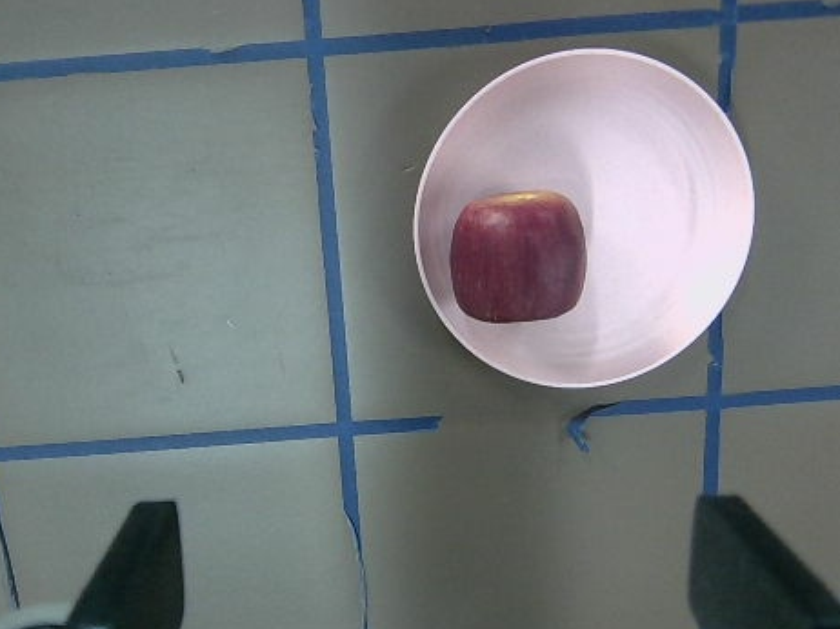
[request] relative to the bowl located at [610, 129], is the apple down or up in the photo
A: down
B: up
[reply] A
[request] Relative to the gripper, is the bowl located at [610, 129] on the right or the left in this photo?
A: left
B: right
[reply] B
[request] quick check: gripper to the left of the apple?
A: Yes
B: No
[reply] A
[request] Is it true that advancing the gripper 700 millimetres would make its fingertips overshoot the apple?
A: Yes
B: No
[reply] A
